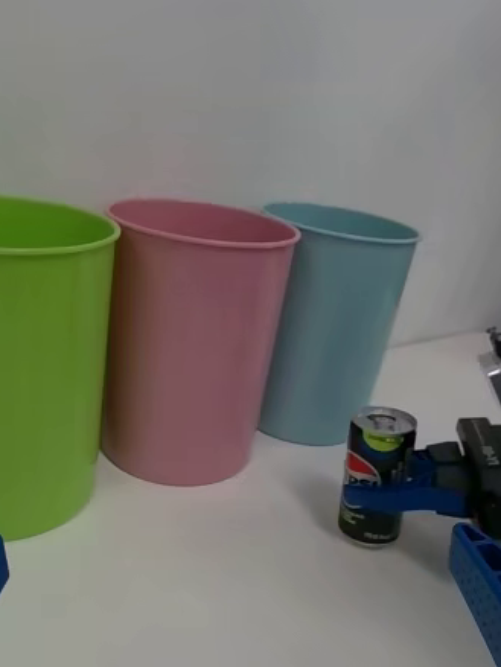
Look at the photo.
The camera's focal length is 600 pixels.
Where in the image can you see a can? (378, 477)
